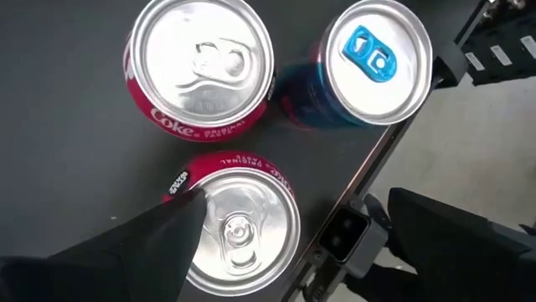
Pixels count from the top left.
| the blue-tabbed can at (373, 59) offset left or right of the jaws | 0.032 m to the right. |
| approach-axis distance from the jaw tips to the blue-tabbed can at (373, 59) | 0.022 m. |
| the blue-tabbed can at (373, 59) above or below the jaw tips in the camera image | Above. |
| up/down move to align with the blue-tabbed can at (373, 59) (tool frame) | 0.054 m up. |
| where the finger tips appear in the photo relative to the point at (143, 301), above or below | Above. |
